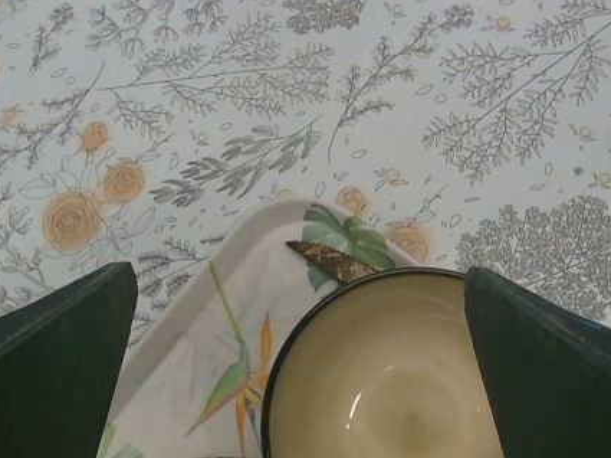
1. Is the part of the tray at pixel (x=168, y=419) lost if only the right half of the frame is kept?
yes
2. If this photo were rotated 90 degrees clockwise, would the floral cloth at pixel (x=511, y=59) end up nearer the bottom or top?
bottom
